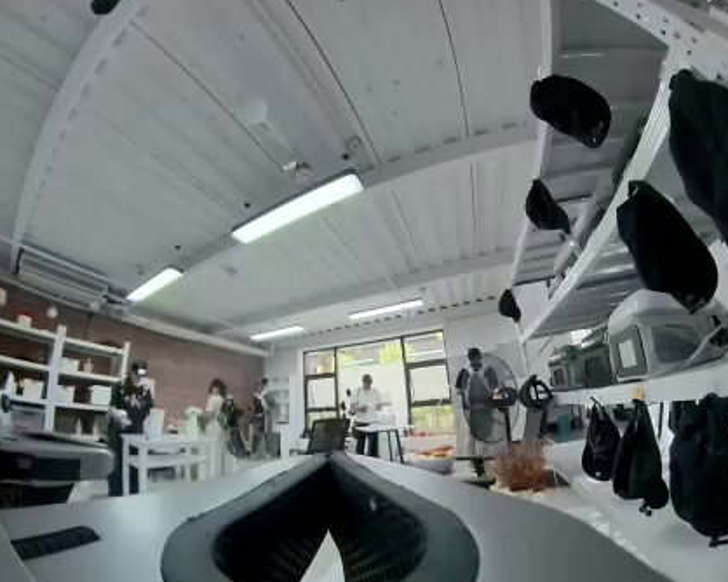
Input: How far off is the surface at <371, 164> from whoever took this picture? Report lengths in m. Roughly is fine.
Output: 2.2
Input: Depth order question: does the surface at <133, 267> come after the surface at <472, 340> going away from the camera? Yes or no?
Output: no
Input: Tell me the distance from the viewpoint to the surface at <357, 119>. Report lengths in m. Roughly is fine.
Output: 1.8
Input: how much behind the surface at <551, 312> is the surface at <93, 392>
Report lengths in m. Roughly is fine.
Output: 1.1
